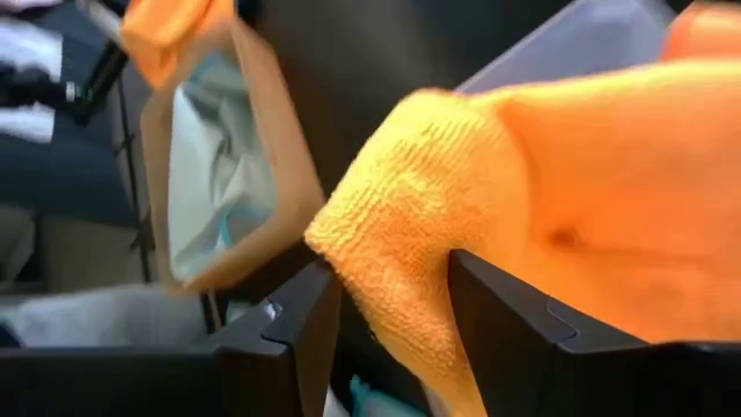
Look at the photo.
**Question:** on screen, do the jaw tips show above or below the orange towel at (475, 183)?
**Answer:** below

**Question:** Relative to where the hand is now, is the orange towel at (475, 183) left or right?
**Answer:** right

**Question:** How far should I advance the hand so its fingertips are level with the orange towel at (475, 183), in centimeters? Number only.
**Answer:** 1.0

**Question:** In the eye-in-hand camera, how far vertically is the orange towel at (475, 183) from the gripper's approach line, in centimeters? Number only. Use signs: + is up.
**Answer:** +2.4

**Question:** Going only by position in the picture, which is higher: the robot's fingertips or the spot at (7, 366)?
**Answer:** the robot's fingertips

